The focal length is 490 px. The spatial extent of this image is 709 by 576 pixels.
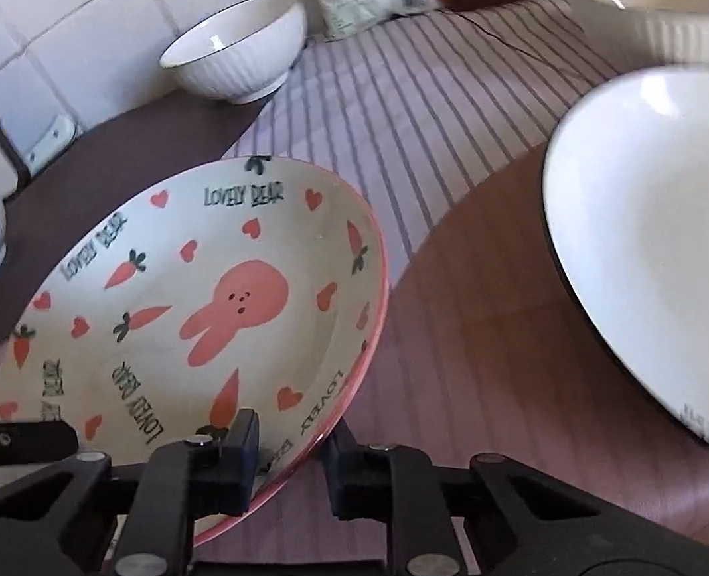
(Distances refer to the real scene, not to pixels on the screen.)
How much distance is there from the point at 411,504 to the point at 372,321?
74 millimetres

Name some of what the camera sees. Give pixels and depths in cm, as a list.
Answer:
- sun plate (692, 265): 16.2 cm

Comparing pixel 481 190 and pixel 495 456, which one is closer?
pixel 495 456

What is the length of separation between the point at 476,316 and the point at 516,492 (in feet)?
0.362

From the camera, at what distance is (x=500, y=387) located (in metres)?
0.162

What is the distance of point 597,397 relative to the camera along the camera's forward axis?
0.149m

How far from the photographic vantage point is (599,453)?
0.138 m

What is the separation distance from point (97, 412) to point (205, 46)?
1.034ft

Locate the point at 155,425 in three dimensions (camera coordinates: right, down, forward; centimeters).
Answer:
(-7.6, 5.3, 17.3)

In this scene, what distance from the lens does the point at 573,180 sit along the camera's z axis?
0.574 ft

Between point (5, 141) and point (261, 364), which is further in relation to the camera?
point (5, 141)

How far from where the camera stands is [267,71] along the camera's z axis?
327 millimetres

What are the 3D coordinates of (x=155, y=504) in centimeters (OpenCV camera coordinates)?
(-3.0, 3.4, 6.8)

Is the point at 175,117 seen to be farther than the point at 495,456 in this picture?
Yes

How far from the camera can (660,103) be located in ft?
0.625

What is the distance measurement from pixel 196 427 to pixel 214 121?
0.266 m

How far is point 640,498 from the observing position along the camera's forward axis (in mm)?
124

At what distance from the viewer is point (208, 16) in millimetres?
371
